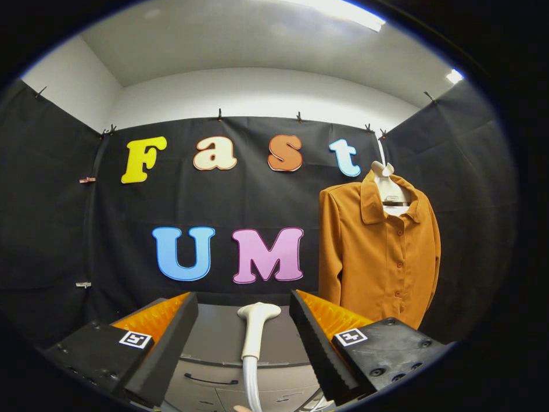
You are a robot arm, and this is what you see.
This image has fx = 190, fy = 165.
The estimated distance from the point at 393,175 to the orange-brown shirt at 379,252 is 11.2 inches.
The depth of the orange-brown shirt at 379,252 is 16.5 inches.
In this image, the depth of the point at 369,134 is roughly 48.3 inches.
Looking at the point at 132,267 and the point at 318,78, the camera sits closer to the point at 132,267.
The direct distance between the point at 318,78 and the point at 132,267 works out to 85.5 inches.
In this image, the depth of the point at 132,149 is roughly 34.1 inches.
